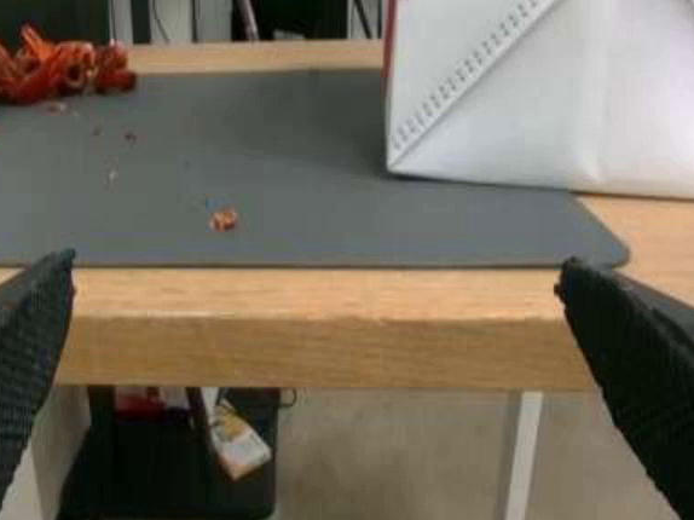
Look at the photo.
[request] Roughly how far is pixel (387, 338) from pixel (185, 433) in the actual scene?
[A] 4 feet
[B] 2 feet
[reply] A
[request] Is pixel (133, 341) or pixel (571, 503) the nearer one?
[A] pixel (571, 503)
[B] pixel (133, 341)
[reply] B
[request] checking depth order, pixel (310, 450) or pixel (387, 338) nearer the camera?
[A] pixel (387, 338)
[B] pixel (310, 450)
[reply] A
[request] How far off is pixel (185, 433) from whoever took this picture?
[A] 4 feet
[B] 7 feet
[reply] A
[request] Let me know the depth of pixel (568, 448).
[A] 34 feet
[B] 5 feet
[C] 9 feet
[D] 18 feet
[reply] B
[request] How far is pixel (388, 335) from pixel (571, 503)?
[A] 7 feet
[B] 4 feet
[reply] B
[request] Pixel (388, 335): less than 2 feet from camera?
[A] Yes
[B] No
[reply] A
